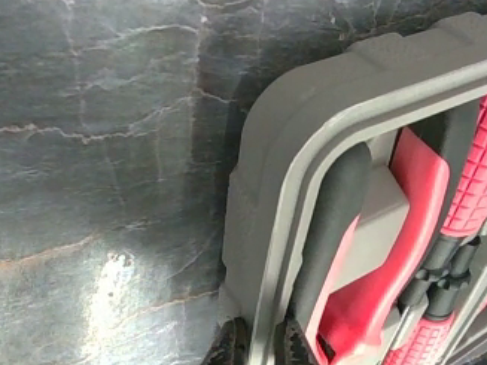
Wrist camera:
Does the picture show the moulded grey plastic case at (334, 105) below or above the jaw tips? The moulded grey plastic case at (334, 105) appears above the jaw tips in the picture.
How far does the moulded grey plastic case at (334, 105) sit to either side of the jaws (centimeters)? For the moulded grey plastic case at (334, 105): 1.4 cm to the right.
